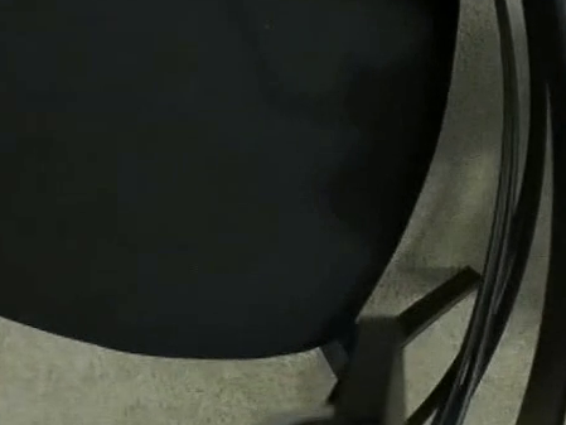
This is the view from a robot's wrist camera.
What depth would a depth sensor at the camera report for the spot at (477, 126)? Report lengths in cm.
112.2 centimetres

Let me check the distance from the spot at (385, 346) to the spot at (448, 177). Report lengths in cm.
102.6 centimetres

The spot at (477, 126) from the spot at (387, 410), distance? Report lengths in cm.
102.8 centimetres

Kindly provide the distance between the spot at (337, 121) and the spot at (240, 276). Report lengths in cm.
14.8 centimetres

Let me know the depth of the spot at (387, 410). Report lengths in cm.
12.7 centimetres

